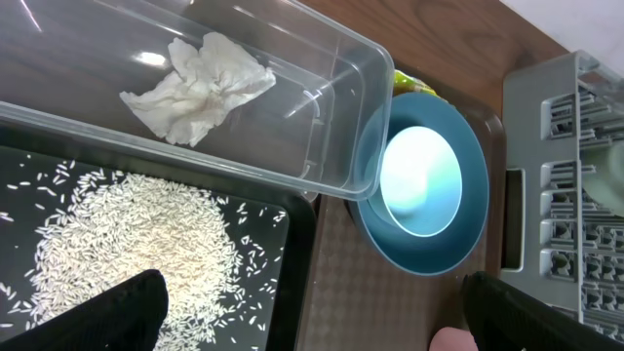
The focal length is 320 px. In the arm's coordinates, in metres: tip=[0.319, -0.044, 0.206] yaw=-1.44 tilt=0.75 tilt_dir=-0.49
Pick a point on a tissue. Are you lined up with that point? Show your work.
Tissue: pixel (219, 78)
Going straight down, the gripper lands at: (200, 240)
Gap right in the image ≈ 0.004 m
Gap up in the image ≈ 0.139 m
Image right, in the arm's axes = (cos(yaw), sin(yaw)) = (cos(-1.44), sin(-1.44)) = (0.130, -0.991)
Image up, in the arm's axes = (-sin(yaw), cos(yaw)) = (0.991, 0.130)
Move = gap right * image right + gap up * image up = 0.004 * (0.130, -0.991) + 0.139 * (0.991, 0.130) = (0.138, 0.014) m
Target = tip + move = (0.319, -0.044) + (0.138, 0.014) = (0.457, -0.030) m
Length of the move = sqrt(0.138^2 + 0.014^2) = 0.139 m
Lined up (within 0.02 m)? 0.139 >= 0.02, so no
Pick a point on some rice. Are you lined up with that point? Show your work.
Rice: pixel (137, 217)
Going straight down, the gripper lands at: (200, 240)
Gap right in the image ≈ -0.050 m
Gap up in the image ≈ 0.020 m
Image right, in the arm's axes = (cos(yaw), sin(yaw)) = (cos(-1.44), sin(-1.44)) = (0.130, -0.991)
Image up, in the arm's axes = (-sin(yaw), cos(yaw)) = (0.991, 0.130)
Move = gap right * image right + gap up * image up = -0.050 * (0.130, -0.991) + 0.020 * (0.991, 0.130) = (0.013, 0.052) m
Target = tip + move = (0.319, -0.044) + (0.013, 0.052) = (0.332, 0.008) m
Length of the move = sqrt(0.013^2 + 0.052^2) = 0.054 m
Lined up (within 0.02 m)? 0.054 >= 0.02, so no
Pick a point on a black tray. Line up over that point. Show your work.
Black tray: pixel (53, 147)
Going straight down, the gripper lands at: (200, 240)
Gap right in the image ≈ -0.110 m
Gap up in the image ≈ 0.071 m
Image right, in the arm's axes = (cos(yaw), sin(yaw)) = (cos(-1.44), sin(-1.44)) = (0.130, -0.991)
Image up, in the arm's axes = (-sin(yaw), cos(yaw)) = (0.991, 0.130)
Move = gap right * image right + gap up * image up = -0.110 * (0.130, -0.991) + 0.071 * (0.991, 0.130) = (0.056, 0.118) m
Target = tip + move = (0.319, -0.044) + (0.056, 0.118) = (0.375, 0.074) m
Length of the move = sqrt(0.056^2 + 0.118^2) = 0.131 m
Lined up before moving (within 0.02 m)? 0.131 >= 0.02, so no
